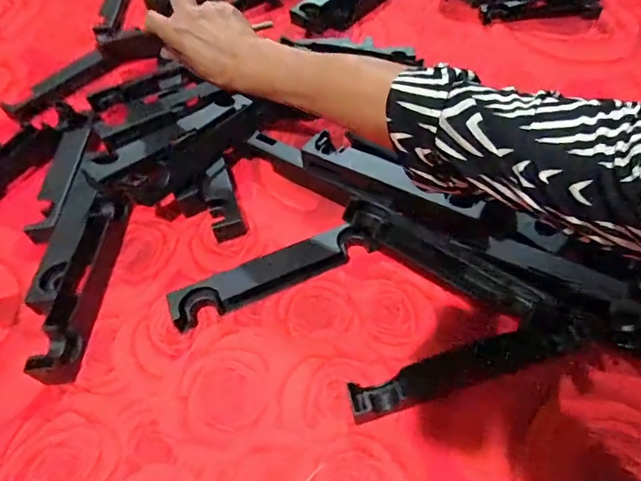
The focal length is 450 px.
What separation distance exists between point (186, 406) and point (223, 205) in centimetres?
20.1

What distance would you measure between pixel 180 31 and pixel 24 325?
0.29m

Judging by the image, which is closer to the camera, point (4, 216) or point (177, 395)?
point (177, 395)

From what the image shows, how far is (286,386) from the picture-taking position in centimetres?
37.7

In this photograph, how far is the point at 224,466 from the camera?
0.34 metres

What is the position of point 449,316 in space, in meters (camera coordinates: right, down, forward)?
(0.114, 0.065, 0.391)

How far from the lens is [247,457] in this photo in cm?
34.0

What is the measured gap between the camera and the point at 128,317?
0.43 m

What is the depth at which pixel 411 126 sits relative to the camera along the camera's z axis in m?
0.30

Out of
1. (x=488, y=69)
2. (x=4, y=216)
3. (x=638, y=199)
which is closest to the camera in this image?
(x=638, y=199)

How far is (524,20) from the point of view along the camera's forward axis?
0.70 m

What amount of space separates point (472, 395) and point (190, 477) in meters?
0.21

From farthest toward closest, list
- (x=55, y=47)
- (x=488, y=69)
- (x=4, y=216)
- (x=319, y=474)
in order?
(x=55, y=47) > (x=488, y=69) > (x=4, y=216) > (x=319, y=474)

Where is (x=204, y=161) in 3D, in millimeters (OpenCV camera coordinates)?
(-133, -94, 547)

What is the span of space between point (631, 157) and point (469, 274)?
0.20m

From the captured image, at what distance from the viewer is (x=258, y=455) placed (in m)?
0.34

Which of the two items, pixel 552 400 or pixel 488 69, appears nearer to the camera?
pixel 552 400

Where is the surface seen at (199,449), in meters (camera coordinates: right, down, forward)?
(-0.084, 0.149, 0.347)

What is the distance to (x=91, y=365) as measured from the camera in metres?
0.41

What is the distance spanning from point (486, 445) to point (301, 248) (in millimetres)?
224

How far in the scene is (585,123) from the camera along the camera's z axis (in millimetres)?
235

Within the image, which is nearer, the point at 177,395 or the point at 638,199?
the point at 638,199

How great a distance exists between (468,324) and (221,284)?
0.22m
